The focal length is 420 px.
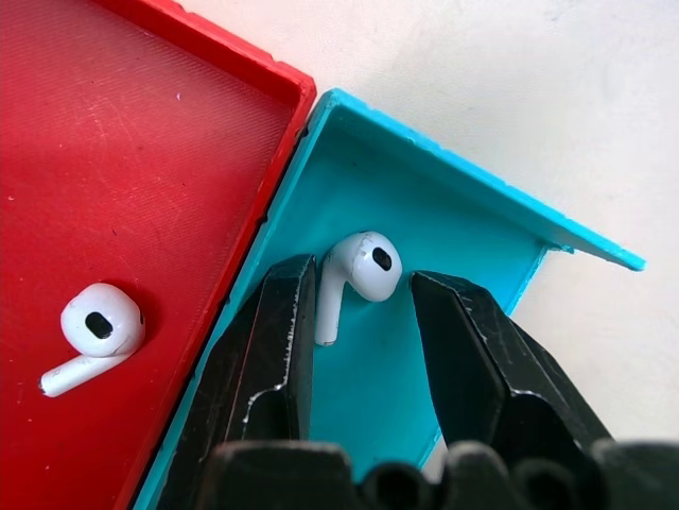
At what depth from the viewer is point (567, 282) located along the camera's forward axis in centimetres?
11.7

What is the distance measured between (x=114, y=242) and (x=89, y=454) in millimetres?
53

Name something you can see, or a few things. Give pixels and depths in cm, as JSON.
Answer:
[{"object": "teal tray", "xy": [424, 211], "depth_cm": 10.2}, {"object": "red tray", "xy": [128, 160], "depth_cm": 9.2}]

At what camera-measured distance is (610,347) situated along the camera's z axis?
0.123 m

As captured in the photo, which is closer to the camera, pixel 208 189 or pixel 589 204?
pixel 208 189

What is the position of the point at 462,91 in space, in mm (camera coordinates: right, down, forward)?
(32, -41, 104)

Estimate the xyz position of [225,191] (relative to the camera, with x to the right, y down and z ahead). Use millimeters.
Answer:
(-25, -14, 94)

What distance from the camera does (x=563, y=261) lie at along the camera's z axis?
0.116 m

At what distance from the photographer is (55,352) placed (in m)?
0.097

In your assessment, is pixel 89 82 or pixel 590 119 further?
pixel 590 119

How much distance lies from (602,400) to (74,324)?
0.474 feet

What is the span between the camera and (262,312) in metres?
0.071

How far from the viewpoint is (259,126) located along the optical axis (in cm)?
9.3

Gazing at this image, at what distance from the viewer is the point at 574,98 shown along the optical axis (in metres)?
0.109

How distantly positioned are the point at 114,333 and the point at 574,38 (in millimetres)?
130

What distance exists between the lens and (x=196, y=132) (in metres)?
0.091

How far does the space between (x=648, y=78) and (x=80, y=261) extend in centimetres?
15.1

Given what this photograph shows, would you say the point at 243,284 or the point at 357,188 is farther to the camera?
the point at 357,188
